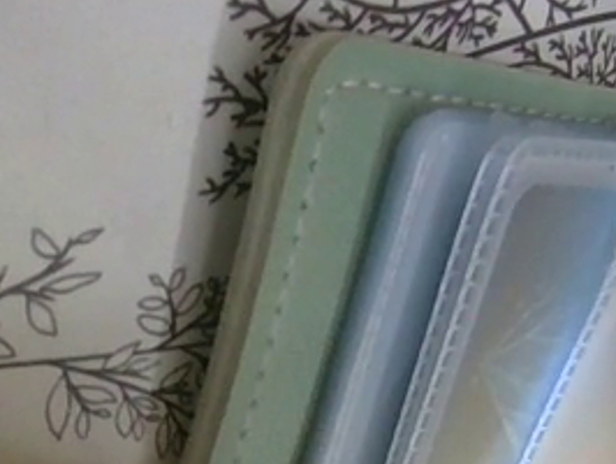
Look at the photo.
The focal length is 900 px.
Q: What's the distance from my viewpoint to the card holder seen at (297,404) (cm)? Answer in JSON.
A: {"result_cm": 8.2}
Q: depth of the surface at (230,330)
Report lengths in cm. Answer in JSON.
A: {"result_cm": 7.7}
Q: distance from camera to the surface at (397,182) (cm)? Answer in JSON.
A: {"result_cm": 7.9}
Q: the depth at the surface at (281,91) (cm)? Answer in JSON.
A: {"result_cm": 7.3}
